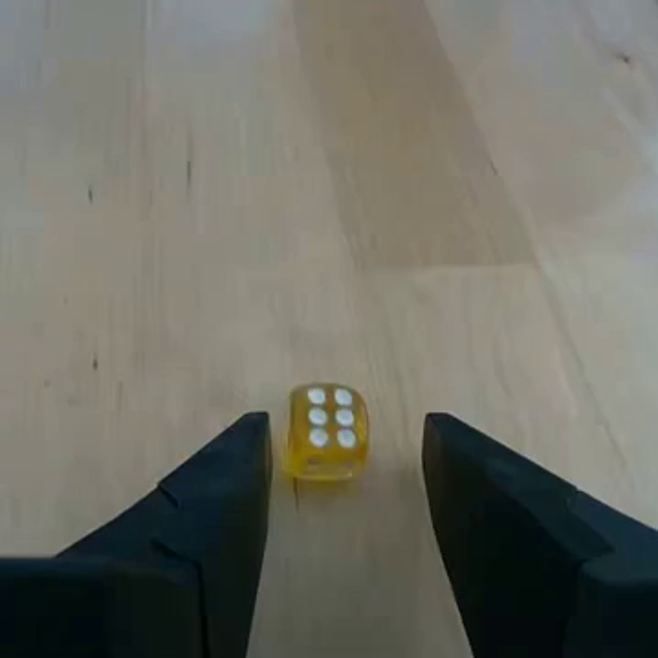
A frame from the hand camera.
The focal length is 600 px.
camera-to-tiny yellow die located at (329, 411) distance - 11 centimetres
